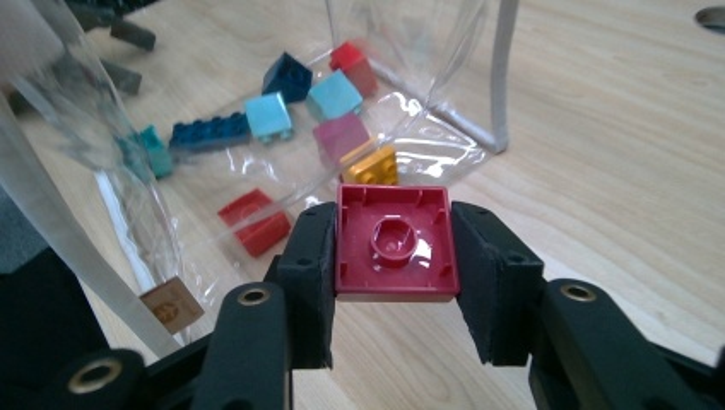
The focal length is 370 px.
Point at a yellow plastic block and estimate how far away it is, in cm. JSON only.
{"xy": [377, 168], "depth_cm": 23.0}
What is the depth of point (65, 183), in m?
0.298
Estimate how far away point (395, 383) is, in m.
0.183
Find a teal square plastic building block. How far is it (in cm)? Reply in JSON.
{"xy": [334, 98], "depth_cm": 28.2}
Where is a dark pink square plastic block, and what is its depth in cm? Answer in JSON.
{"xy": [395, 253], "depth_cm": 10.1}
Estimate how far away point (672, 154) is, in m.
0.243
